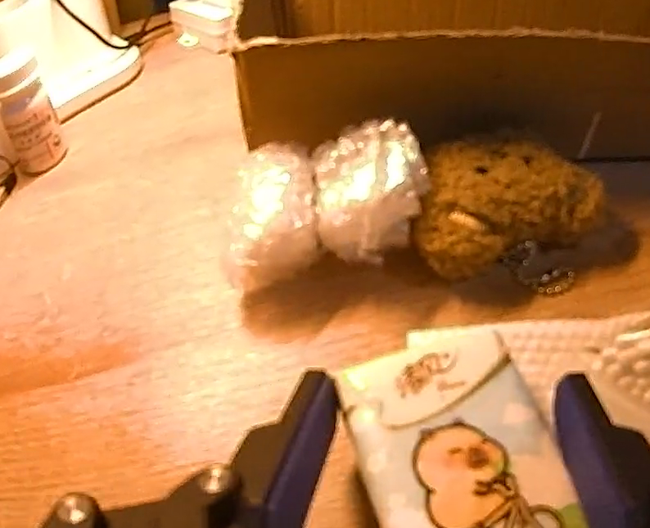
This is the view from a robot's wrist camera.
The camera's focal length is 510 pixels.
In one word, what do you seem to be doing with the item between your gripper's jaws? Grasping
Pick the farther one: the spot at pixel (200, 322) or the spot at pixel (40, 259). spot at pixel (40, 259)
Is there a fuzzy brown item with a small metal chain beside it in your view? Yes, there is.
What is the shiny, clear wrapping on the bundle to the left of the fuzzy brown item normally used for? It is normally used to protect things from getting damaged.
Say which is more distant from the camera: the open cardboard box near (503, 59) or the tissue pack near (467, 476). open cardboard box
